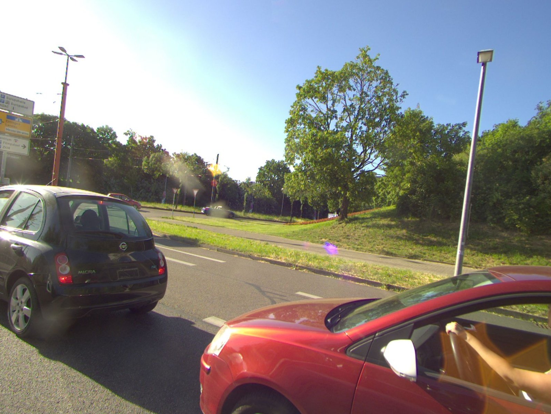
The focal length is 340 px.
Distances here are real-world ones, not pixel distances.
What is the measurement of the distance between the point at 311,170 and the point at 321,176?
0.85m

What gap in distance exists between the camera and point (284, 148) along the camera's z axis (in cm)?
2253

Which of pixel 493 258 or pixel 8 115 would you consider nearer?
pixel 493 258

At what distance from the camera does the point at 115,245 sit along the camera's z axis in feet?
12.1

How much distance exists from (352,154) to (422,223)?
589 centimetres

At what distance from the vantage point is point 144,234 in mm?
4217

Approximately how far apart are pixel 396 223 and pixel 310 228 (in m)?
6.58

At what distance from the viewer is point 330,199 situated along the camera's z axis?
138 feet

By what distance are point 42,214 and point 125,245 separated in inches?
46.7

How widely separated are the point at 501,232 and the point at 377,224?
254 inches

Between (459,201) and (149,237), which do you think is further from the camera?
(459,201)

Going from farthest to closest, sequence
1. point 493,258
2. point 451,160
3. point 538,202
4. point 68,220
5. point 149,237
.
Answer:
1. point 451,160
2. point 538,202
3. point 493,258
4. point 149,237
5. point 68,220

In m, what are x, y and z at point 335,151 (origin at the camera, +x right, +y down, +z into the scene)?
(3.56, -3.14, 20.55)

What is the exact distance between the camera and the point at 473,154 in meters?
9.58

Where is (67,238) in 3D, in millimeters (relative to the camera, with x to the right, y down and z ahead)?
(-2119, 309, 3352)

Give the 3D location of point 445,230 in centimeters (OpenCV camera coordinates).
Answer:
(923, 124, 1904)

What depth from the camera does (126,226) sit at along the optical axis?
158 inches

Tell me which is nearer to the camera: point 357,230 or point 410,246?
point 410,246

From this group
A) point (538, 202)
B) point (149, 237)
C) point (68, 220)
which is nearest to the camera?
point (68, 220)

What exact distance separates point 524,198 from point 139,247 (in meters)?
20.3

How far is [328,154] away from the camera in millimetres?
19767

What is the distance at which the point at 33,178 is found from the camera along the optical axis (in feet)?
203

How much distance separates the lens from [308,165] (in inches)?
815
